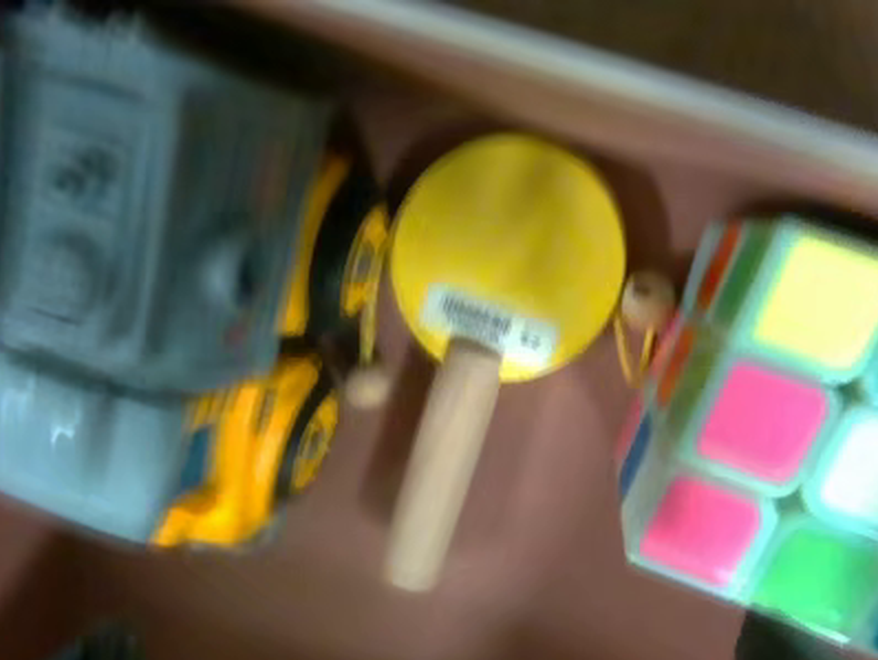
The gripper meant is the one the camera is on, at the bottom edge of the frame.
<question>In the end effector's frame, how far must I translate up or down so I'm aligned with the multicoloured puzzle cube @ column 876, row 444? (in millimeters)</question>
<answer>up: 22</answer>
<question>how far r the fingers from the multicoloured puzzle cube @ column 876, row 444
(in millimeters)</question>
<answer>72</answer>
